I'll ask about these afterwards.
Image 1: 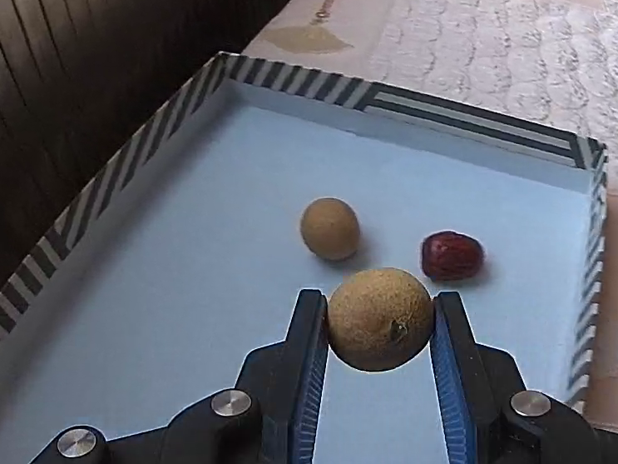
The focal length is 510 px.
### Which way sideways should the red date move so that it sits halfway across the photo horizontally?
Left

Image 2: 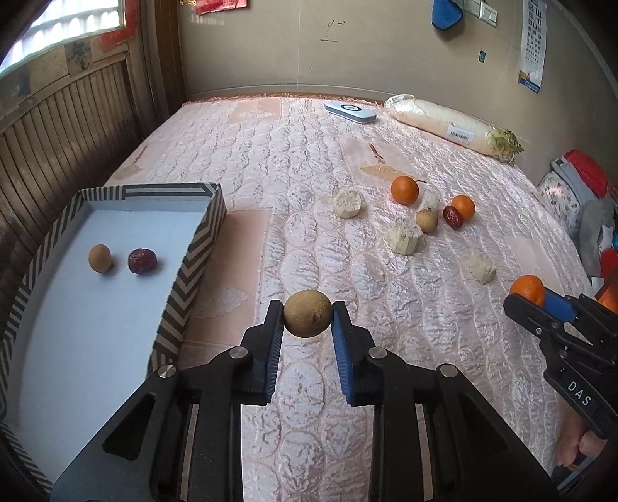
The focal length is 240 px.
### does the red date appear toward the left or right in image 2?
Left

